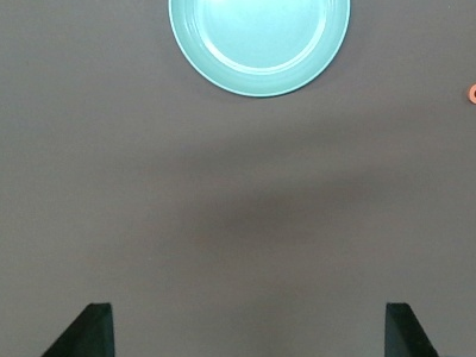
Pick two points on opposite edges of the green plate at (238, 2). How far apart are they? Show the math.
Actual span: about 19.7 cm
Opposite edges: (169, 2), (349, 2)
Span in the image = 349 - 169 = 180 px
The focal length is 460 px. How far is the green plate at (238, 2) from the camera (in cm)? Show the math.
Depth = focal length * actual span / span in the image = 460 * 19.7 / 180 = 50.3 cm
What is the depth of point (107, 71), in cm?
53.5
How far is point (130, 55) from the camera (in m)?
0.531
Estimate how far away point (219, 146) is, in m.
0.558
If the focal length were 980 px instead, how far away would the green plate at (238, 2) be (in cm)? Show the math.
Depth = focal length * actual span / span in the image = 980 * 19.7 / 180 = 107.3 cm
